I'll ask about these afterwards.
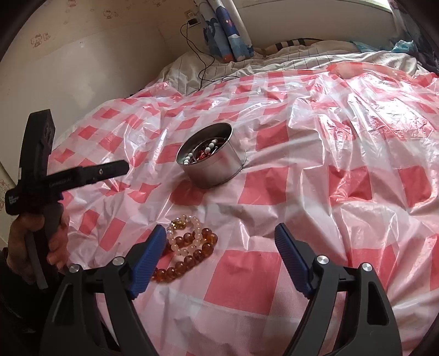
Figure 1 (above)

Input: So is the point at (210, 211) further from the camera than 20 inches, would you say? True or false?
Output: false
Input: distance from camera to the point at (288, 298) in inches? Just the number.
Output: 3.6
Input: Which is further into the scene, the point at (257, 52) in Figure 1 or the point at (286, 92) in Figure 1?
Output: point at (257, 52) in Figure 1
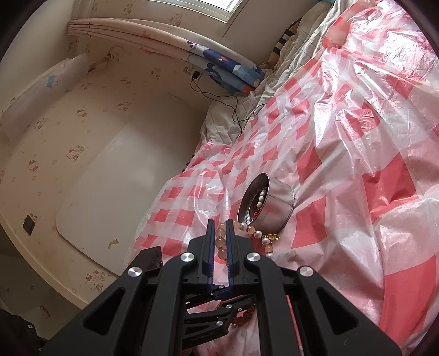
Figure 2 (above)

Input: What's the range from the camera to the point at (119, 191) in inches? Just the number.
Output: 30.9
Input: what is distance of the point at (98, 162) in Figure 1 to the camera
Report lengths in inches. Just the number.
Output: 13.3
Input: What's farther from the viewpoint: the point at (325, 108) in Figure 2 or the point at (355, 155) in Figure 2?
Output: point at (325, 108) in Figure 2
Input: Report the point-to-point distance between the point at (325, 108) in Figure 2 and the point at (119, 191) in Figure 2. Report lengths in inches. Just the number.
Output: 36.3
